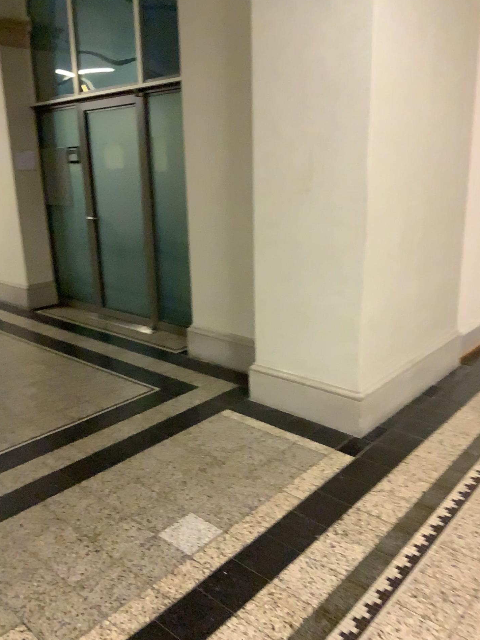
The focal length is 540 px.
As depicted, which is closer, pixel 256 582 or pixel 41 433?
pixel 256 582

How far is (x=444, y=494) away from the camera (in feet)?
8.29

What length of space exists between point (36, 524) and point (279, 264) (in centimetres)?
188

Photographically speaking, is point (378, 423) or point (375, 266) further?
point (378, 423)

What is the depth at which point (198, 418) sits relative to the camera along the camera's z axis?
3346 millimetres

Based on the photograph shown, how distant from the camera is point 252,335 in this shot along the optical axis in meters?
4.02

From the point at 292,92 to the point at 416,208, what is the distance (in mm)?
971

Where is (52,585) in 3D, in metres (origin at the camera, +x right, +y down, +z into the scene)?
(-0.70, 0.99, 2.03)

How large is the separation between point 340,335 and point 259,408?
0.77m

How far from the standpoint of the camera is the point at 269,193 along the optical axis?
318 cm

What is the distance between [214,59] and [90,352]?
2.49 m

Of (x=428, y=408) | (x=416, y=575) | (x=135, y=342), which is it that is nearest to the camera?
(x=416, y=575)

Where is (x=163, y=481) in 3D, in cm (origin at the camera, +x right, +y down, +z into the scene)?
(-38, 79, 267)

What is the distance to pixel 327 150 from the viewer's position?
2.87 metres

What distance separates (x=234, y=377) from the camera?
397cm

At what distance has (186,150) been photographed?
4.13 m

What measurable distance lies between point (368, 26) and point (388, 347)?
1691 mm

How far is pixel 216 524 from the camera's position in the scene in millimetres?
2338

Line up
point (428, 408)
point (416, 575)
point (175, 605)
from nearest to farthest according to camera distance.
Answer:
point (175, 605) → point (416, 575) → point (428, 408)

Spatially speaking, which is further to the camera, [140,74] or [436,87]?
[140,74]

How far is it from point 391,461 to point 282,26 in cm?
237

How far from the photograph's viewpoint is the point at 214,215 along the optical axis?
399 cm

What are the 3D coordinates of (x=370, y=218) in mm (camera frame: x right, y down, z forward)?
(674, -522, 2784)
